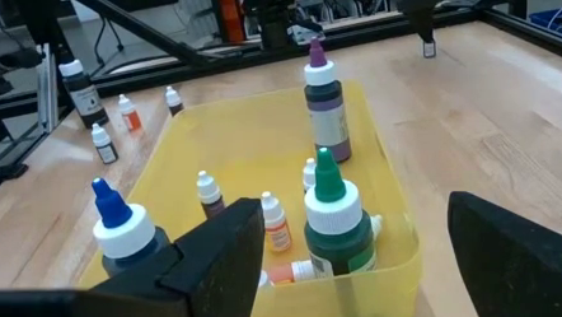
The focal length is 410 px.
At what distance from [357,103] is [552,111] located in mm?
202

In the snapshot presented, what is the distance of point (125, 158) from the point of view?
50.8cm

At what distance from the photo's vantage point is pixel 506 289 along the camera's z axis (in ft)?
0.252

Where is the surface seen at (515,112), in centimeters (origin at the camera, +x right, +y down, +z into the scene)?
(24.5, -4.7, 40.7)

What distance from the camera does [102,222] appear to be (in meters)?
0.219

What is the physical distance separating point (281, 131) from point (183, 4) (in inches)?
87.75

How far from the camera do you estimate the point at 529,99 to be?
420 millimetres

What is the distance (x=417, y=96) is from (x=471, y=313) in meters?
0.307

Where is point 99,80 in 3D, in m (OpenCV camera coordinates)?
(-0.315, -0.136, 0.742)

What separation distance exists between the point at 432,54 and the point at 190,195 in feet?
1.324

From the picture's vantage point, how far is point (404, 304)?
0.212 meters

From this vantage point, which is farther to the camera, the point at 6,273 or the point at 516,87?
the point at 516,87

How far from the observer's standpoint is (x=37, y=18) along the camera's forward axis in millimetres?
645

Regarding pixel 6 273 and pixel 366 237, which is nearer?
pixel 366 237

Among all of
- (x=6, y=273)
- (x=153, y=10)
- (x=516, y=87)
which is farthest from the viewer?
(x=153, y=10)

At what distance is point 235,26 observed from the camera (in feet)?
7.531

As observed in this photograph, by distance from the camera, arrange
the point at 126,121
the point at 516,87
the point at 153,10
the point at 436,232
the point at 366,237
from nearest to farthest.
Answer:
1. the point at 366,237
2. the point at 436,232
3. the point at 516,87
4. the point at 126,121
5. the point at 153,10

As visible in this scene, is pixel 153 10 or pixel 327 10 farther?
pixel 153 10

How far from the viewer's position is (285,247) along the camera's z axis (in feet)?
1.031

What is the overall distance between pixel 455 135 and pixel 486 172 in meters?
0.067

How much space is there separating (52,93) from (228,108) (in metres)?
0.369

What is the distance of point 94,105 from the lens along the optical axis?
59.9 centimetres

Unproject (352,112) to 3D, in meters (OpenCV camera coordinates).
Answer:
(0.073, -0.046, 0.408)
